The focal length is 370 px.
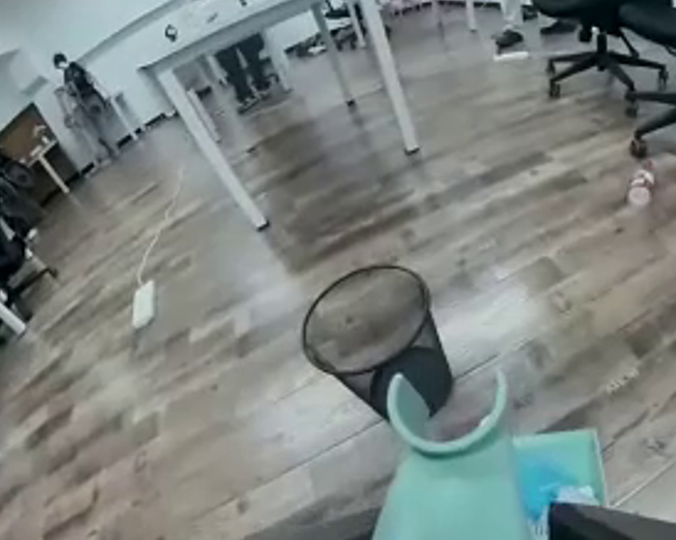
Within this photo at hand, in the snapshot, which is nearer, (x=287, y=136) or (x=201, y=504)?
(x=201, y=504)

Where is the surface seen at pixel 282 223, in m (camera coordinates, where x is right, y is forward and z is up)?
(-0.223, 1.590, 0.186)

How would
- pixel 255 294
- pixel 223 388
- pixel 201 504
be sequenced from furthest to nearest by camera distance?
pixel 255 294, pixel 223 388, pixel 201 504

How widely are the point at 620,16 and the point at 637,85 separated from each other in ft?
2.287

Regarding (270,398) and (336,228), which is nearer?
(270,398)

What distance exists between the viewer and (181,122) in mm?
4436

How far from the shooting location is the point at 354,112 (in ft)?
7.516

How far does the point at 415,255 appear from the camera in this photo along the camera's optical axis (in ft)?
3.606

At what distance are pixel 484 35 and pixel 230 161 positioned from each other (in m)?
2.251

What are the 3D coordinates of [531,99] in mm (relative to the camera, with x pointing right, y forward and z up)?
(857, 1575, 859)

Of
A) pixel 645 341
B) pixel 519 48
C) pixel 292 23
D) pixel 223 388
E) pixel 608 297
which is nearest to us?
pixel 645 341

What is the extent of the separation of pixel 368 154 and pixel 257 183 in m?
0.611

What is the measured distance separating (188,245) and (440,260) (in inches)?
49.68

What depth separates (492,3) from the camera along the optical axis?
12.513 feet

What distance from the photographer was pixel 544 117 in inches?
55.67

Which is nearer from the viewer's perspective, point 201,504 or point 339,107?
point 201,504

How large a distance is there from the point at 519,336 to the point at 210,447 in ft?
2.684

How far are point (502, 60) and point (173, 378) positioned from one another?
8.108 ft

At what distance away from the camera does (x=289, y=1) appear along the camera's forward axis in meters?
1.184

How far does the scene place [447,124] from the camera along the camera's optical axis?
1.669 meters

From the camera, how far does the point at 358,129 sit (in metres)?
2.028

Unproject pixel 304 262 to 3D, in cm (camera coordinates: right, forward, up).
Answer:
(-11.1, 131.7, 2.5)

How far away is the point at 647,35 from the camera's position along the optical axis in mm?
810
